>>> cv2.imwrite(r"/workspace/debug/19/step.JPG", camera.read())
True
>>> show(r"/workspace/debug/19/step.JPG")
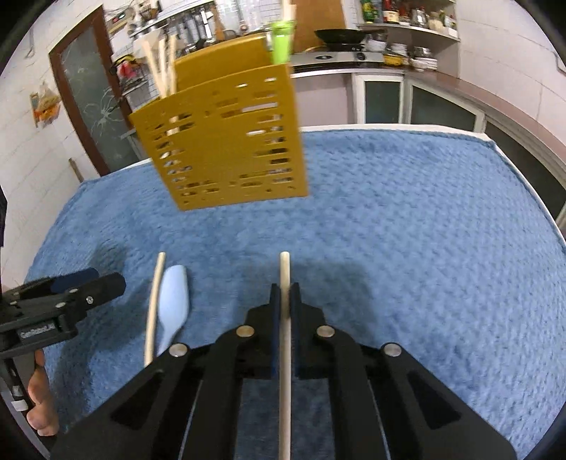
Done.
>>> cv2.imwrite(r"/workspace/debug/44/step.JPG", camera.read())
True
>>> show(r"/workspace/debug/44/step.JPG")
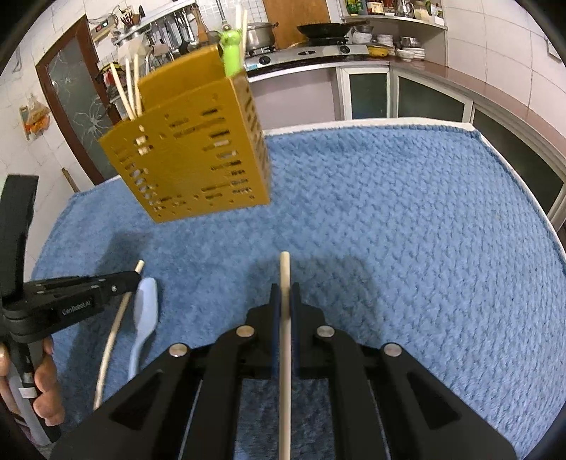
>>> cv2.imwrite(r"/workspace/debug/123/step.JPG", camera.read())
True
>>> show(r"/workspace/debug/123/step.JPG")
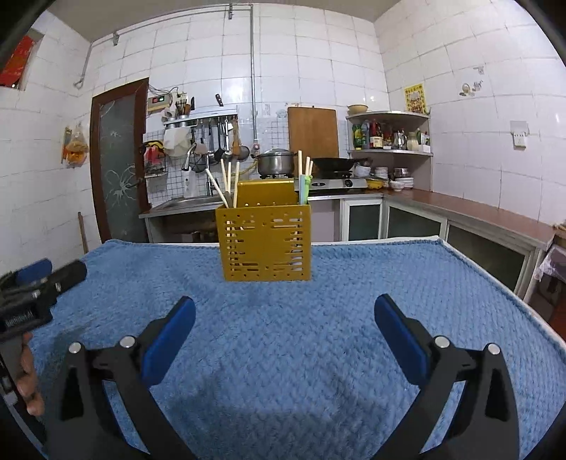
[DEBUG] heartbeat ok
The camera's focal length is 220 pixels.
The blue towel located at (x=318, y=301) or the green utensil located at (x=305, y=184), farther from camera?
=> green utensil
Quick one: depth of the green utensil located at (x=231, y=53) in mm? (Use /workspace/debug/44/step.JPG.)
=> 142
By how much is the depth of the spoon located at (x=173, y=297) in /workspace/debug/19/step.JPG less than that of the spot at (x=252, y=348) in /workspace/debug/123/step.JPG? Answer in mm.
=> 67
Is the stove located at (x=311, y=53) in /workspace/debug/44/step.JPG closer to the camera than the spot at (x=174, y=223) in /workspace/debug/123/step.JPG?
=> yes
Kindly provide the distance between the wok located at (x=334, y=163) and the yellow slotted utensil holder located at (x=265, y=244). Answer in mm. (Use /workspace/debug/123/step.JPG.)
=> 1229
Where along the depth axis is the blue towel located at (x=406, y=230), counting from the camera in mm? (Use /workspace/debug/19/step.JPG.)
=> 169
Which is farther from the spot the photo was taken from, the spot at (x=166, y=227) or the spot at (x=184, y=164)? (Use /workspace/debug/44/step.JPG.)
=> spot at (x=166, y=227)
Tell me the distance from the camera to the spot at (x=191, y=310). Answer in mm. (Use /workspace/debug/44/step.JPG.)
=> 160
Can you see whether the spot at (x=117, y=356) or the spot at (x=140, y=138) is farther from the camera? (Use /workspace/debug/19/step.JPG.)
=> spot at (x=140, y=138)
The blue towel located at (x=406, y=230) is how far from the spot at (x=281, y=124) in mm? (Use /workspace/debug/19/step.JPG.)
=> 140
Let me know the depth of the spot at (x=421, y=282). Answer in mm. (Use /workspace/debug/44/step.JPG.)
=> 138
